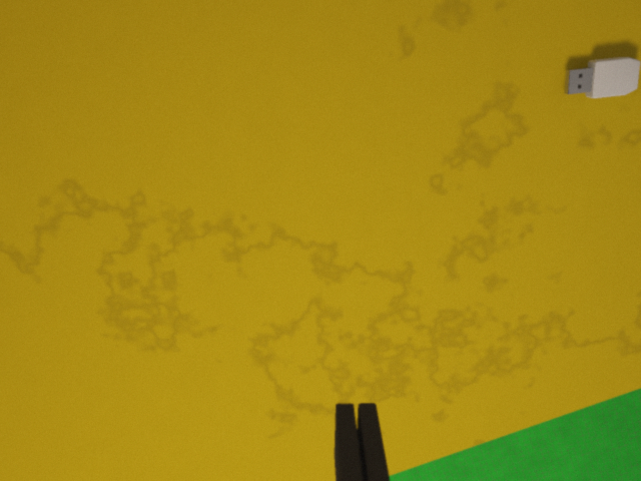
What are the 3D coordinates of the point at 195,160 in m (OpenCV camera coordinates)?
(-0.067, -0.043, 0.282)

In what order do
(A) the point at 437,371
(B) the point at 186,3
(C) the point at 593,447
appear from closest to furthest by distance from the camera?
(B) the point at 186,3 → (A) the point at 437,371 → (C) the point at 593,447

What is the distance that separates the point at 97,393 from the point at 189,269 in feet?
0.360

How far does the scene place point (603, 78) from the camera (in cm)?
26.4

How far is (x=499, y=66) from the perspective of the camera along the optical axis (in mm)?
268

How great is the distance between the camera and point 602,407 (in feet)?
3.718

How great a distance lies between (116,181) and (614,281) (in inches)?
11.63

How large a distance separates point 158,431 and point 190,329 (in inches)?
3.26

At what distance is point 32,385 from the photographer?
33.3 cm

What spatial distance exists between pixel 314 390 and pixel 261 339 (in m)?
0.051

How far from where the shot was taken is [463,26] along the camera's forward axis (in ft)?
0.856

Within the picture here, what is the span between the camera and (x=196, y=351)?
1.070ft

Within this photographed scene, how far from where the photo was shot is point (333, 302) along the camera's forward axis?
316mm

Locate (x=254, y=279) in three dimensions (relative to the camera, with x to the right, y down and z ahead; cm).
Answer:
(-3.9, 2.3, 30.9)

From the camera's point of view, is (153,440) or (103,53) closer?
(103,53)

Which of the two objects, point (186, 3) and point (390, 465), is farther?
point (390, 465)

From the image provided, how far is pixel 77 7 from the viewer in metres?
0.254
